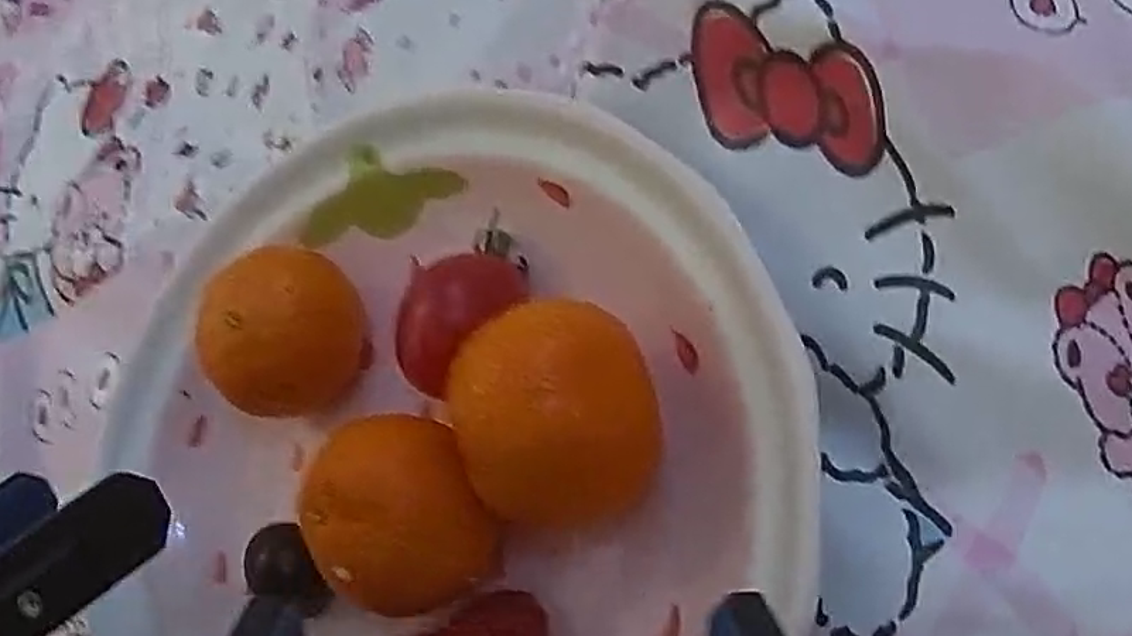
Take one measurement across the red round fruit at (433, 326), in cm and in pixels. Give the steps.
Real span: about 3.2 cm
Edge pixels: (400, 366), (494, 255)
Apparent span = sqrt((494 - 400)^2 + (366 - 255)^2) = 145 px
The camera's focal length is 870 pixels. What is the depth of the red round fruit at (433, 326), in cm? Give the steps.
Distance = focal length * real span / apparent span = 870 * 3.2 / 145 = 19.2 cm
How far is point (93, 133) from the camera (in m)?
0.304
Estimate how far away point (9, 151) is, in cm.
33.5
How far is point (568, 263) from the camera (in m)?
0.191
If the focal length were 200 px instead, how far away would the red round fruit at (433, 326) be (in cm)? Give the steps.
Distance = focal length * real span / apparent span = 200 * 3.2 / 145 = 4.4 cm
